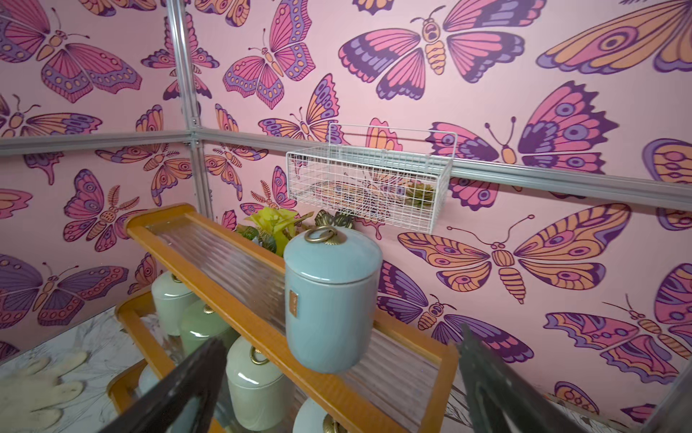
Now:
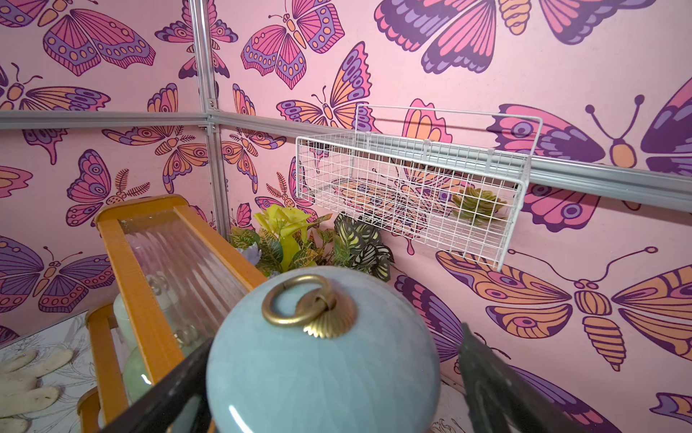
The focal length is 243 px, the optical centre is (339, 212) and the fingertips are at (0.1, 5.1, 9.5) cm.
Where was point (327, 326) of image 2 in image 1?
[334, 244]
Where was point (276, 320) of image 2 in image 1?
[313, 244]
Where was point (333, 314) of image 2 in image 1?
[336, 241]
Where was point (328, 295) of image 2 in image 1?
[332, 234]
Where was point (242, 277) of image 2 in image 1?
[260, 256]
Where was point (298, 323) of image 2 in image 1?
[322, 240]
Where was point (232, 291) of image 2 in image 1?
[255, 265]
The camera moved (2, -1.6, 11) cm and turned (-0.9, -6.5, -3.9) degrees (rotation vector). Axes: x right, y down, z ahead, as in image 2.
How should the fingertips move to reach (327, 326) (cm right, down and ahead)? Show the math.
Match in image 1: (334, 244)
Lens distortion: small
Corrected for the turn = (334, 244) rotated by (0.9, 6.5, 3.9) degrees = (360, 241)
Parallax in y = 241 − 326 = -85 px
Pixels from centre = 241 − 212 = 29 px
Depth = (focal length × move down − pixels from centre × move ahead) / parallax = (243 × (-1.6) − 29 × 11) / (-85) = (-388.8 − 319) / (-85) = -707.8 / (-85) = 8.3 cm
Right of the camera ≈ -0.4 cm
Down from the camera ≈ 3.6 cm
Offset = (right, down, depth) − fingertips = (-0.4, 3.6, 8.3) − (0.1, 5.1, 9.5) = (-0.5, -1.5, -1.2) cm
Is that point where the fingertips would close? no
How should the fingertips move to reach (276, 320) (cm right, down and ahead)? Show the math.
Match in image 1: (313, 244)
Lens distortion: small
Corrected for the turn = (313, 244) rotated by (0.9, 6.5, 3.9) degrees = (339, 239)
Parallax in y = 239 − 320 = -81 px
Pixels from centre = 239 − 212 = 27 px
Depth = (focal length × move down − pixels from centre × move ahead) / parallax = (243 × (-1.6) − 27 × 11) / (-81) = (-388.8 − 297) / (-81) = -685.8 / (-81) = 8.5 cm
Right of the camera ≈ -2.2 cm
Down from the camera ≈ 3.5 cm
Offset = (right, down, depth) − fingertips = (-2.2, 3.5, 8.5) − (0.1, 5.1, 9.5) = (-2.3, -1.6, -1.0) cm
Is that point where the fingertips would close? no
